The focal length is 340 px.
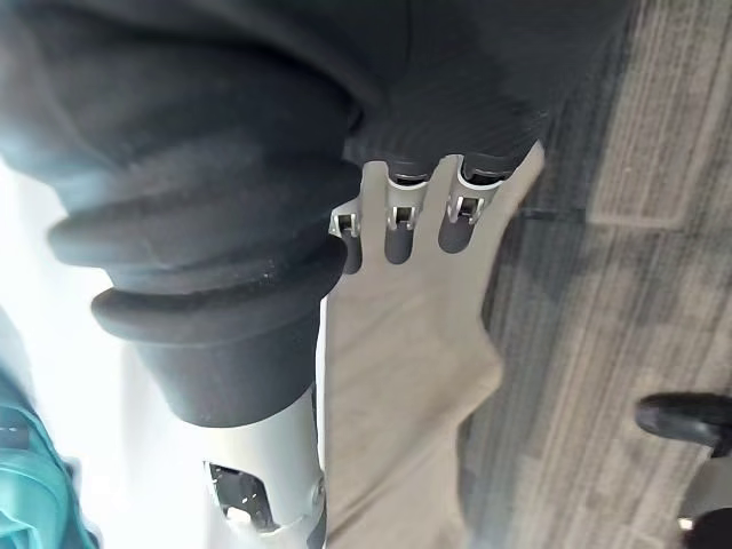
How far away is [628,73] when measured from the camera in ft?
1.434

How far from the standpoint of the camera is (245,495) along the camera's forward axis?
0.241 ft

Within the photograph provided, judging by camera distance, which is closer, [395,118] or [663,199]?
[395,118]

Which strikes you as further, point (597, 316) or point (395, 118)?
point (597, 316)

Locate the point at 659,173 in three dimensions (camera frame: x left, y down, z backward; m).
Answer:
(-0.394, -0.150, -0.444)

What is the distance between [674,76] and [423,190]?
0.498 metres

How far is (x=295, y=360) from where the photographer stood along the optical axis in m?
0.067

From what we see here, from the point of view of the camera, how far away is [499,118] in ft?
0.242

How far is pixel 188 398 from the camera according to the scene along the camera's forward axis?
6.3cm

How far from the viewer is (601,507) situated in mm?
584

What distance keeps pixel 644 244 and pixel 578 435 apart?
1.077 ft

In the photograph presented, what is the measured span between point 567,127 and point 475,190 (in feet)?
1.579

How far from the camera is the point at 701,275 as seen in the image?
17.44 inches

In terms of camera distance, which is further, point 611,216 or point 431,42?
point 611,216

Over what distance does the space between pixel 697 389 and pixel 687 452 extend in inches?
4.04

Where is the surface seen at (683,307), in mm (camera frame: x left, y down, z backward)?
(-443, 25, -463)

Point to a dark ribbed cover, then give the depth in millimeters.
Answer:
(207,263), 53 millimeters

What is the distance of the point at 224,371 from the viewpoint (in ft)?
0.198
